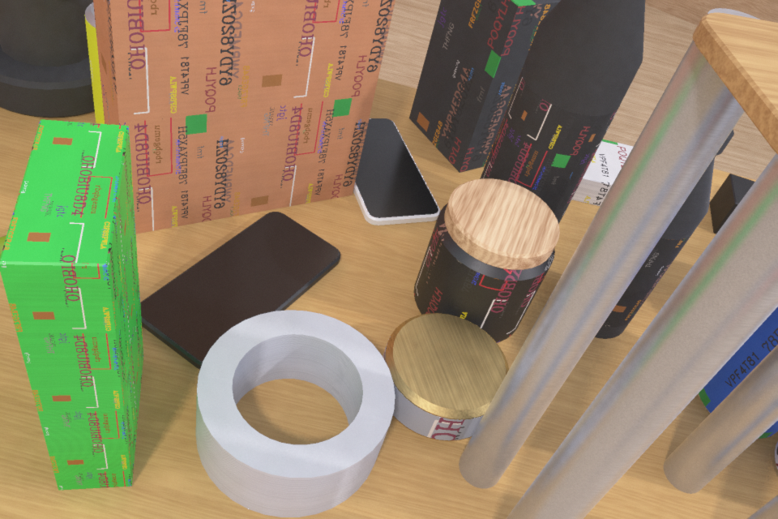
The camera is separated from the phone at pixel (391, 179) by 63 cm.
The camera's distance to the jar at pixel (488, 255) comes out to 46 cm.
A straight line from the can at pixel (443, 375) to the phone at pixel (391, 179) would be 23 cm long.
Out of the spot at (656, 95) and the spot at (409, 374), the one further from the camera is the spot at (656, 95).
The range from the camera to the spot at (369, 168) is 63 cm.
